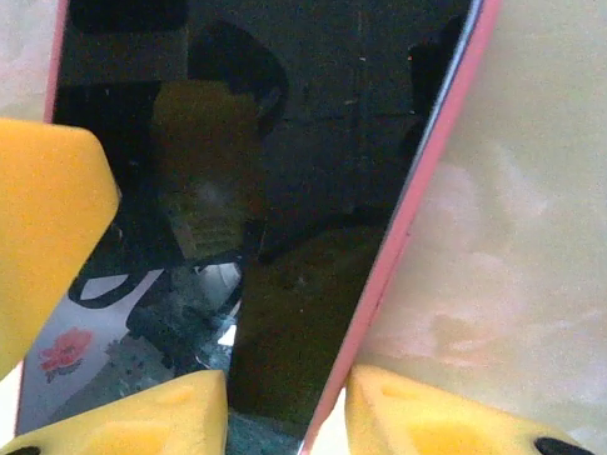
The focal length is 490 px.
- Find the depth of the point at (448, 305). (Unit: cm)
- 8.9 cm
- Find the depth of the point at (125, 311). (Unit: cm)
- 10.2 cm
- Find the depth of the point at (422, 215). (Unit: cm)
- 8.7 cm
